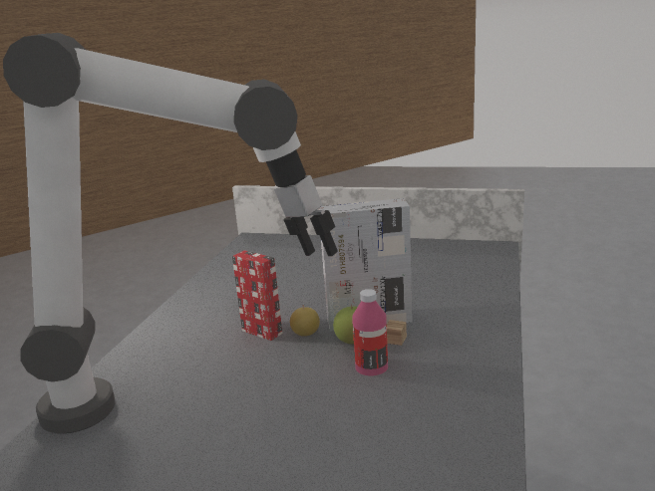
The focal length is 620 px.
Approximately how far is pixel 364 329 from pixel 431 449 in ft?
0.85

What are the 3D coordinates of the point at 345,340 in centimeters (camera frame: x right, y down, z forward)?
(3.7, 19.7, 128.6)

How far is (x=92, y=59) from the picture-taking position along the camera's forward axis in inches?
36.62

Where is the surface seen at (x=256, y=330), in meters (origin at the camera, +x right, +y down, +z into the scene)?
(-0.156, 0.187, 1.367)

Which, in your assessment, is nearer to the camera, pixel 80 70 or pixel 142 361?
pixel 80 70

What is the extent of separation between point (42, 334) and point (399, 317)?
0.72m

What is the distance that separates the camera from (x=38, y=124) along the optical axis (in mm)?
938

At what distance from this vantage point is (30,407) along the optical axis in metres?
2.58

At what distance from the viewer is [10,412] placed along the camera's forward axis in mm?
2555

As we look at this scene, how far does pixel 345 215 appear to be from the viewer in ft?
4.18

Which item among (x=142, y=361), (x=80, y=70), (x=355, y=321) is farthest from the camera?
(x=142, y=361)

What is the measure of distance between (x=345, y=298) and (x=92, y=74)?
0.68m

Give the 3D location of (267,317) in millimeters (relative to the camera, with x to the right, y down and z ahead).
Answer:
(-128, 154, 1329)

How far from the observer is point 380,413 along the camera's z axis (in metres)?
1.08

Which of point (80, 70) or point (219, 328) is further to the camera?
point (219, 328)

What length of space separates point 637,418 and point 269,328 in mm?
1603

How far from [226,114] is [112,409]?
23.08 inches

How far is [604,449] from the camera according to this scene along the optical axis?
2094 millimetres

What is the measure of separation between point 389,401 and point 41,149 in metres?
0.71

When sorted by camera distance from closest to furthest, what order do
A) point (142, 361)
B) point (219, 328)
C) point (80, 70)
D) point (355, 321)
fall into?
point (80, 70) < point (355, 321) < point (142, 361) < point (219, 328)

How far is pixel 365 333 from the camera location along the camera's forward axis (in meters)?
1.16

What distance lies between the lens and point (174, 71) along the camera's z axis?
972mm

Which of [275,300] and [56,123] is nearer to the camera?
[56,123]
